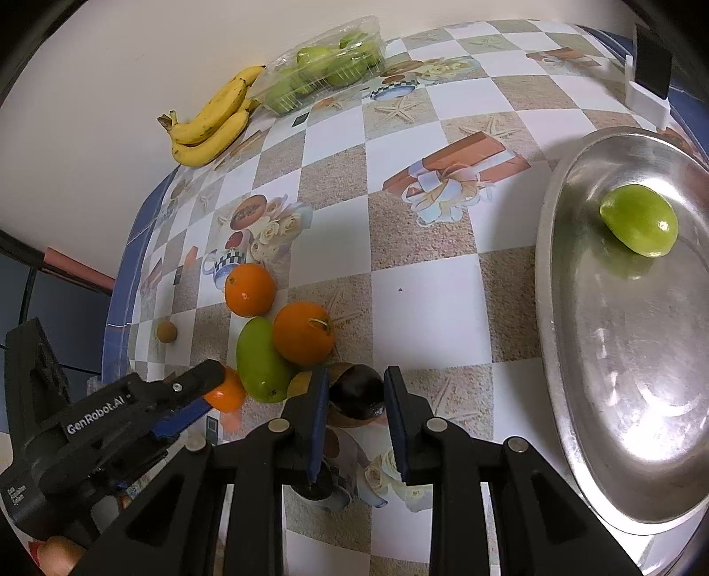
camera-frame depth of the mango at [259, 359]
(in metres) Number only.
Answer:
0.151
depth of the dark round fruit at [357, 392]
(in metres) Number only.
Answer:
0.118
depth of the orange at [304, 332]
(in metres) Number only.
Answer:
0.145
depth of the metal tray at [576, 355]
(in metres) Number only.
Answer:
0.096
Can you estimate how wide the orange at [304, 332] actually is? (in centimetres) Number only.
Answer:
3.5
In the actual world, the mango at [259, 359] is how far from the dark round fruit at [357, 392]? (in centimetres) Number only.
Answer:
6.6
